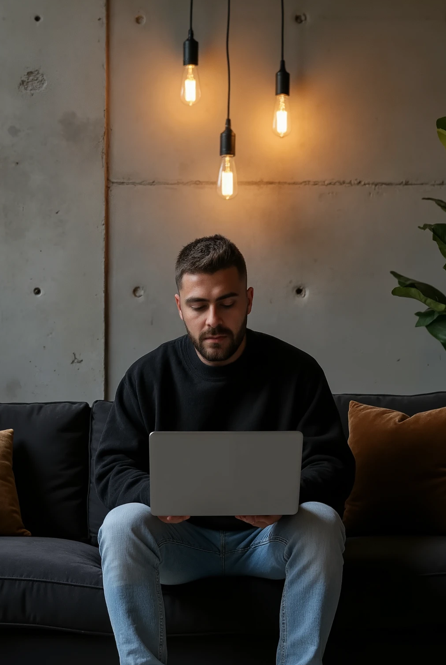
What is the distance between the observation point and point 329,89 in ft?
11.3

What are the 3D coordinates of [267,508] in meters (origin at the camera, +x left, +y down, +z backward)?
(-0.09, 0.37, -1.74)

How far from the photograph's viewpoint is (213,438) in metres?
1.68

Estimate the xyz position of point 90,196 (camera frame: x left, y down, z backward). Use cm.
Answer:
(55, -56, -343)

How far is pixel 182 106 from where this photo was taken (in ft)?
11.3

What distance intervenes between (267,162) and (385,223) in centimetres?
55

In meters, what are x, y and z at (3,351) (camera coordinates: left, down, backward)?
(0.90, 0.08, -3.41)

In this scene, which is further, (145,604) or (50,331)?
(50,331)

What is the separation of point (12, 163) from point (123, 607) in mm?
2165

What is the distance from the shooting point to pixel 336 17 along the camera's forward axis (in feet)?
11.4

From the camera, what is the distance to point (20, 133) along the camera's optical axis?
11.3 ft

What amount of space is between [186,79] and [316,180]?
667 millimetres

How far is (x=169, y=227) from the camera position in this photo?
3.43 meters

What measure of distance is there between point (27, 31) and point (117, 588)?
2494 mm

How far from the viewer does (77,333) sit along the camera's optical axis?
340cm

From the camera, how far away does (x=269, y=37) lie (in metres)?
3.46

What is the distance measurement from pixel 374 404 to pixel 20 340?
59.1 inches

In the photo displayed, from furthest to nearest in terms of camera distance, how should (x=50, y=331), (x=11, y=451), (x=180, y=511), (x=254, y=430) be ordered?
(x=50, y=331) → (x=11, y=451) → (x=254, y=430) → (x=180, y=511)

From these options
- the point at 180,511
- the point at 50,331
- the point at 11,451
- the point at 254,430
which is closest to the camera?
the point at 180,511

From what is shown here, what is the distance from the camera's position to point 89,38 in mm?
3450

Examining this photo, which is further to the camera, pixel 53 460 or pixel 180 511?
pixel 53 460

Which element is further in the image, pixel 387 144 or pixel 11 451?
pixel 387 144

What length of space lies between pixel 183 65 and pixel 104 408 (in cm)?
150
